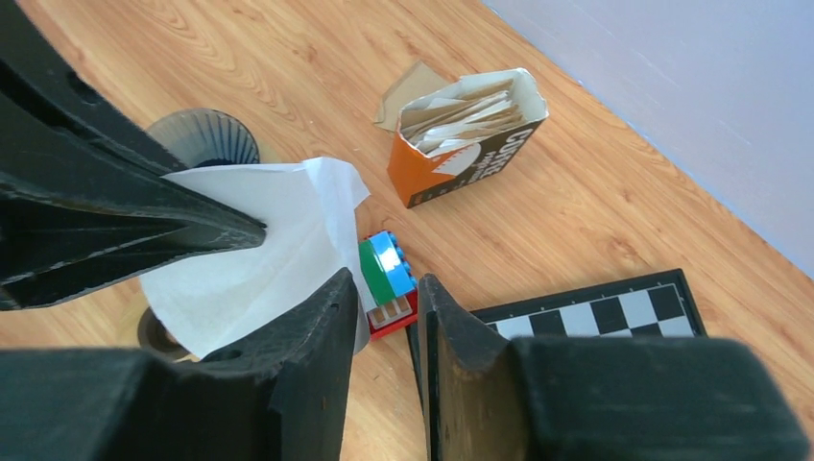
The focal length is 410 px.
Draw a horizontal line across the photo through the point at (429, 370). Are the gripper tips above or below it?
Above.
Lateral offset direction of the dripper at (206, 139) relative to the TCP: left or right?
Left.
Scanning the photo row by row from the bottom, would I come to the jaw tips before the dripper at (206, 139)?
Yes.
